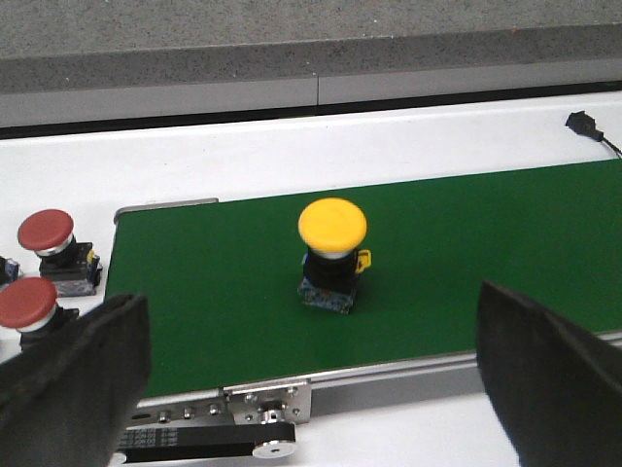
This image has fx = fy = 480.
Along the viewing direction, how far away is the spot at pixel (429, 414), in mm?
about 332 millimetres
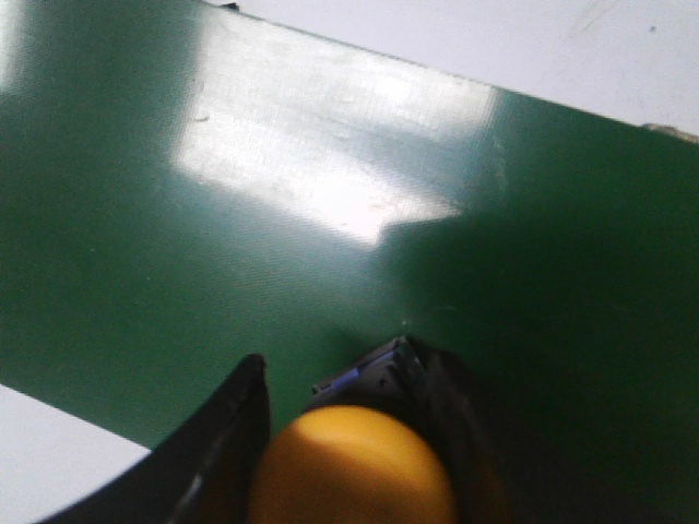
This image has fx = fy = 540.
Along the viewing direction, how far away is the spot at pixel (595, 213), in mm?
about 158 millimetres
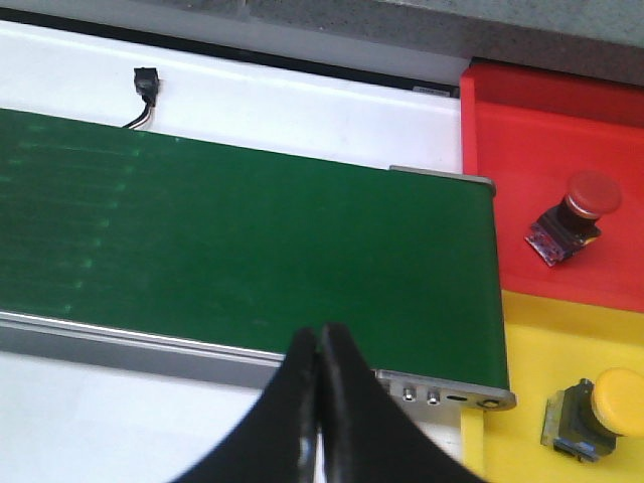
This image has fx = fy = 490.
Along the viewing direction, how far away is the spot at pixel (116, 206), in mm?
about 320 millimetres
